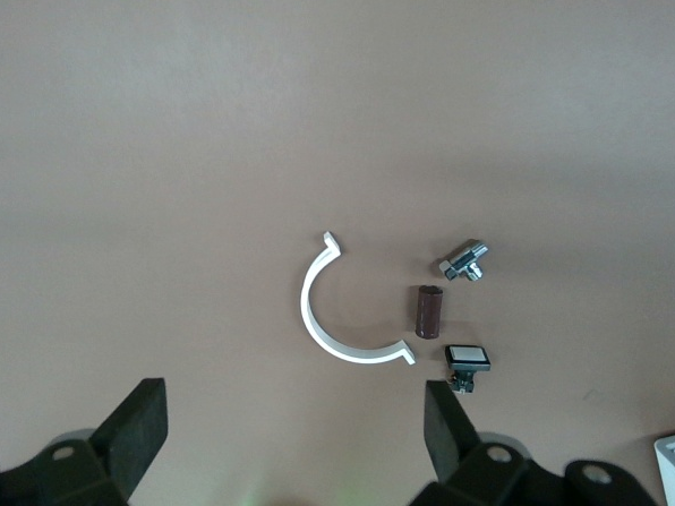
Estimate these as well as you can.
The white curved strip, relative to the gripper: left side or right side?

Right

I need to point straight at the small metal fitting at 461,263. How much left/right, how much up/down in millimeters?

175 mm right; 2 mm up

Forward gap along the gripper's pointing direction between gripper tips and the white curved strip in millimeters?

385 mm

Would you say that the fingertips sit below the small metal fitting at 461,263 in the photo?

Yes

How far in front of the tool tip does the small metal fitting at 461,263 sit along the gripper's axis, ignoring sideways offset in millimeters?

360 mm

